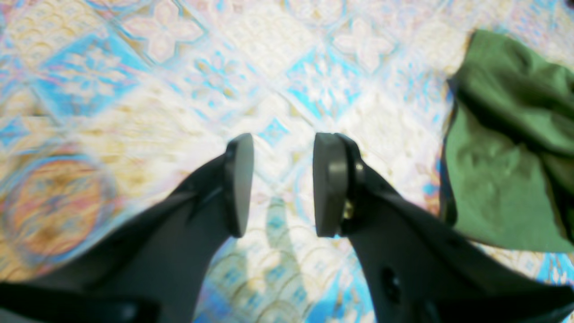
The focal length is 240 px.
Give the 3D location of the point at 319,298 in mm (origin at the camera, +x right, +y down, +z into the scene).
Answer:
(24, 114, 206)

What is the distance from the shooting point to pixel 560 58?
35.3 centimetres

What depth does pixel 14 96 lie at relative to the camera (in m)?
0.23

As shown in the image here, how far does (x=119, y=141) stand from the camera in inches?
8.74

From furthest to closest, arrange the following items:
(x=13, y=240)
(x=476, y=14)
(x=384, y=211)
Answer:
(x=476, y=14) → (x=13, y=240) → (x=384, y=211)

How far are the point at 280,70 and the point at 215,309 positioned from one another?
238 mm

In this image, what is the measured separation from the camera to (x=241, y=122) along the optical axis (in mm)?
244

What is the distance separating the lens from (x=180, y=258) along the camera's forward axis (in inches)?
2.80

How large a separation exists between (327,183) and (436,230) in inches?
1.44

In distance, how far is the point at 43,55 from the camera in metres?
0.24

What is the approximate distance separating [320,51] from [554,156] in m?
0.29

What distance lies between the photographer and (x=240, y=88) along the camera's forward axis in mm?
256

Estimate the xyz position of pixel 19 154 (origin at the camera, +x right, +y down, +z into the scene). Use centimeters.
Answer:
(-23.7, -0.8, 20.7)

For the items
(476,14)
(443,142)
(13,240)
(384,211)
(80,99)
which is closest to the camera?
(384,211)

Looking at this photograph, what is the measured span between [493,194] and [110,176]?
0.37m

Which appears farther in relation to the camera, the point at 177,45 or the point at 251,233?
the point at 177,45

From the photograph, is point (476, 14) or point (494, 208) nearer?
point (494, 208)

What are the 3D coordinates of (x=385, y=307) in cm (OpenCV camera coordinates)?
(3.0, 4.6, 7.7)

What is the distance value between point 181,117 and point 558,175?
1.338 feet

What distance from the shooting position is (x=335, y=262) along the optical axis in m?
0.22

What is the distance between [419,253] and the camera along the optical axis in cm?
6.1

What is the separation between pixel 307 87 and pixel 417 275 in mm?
236

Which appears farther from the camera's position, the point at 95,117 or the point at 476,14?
the point at 476,14
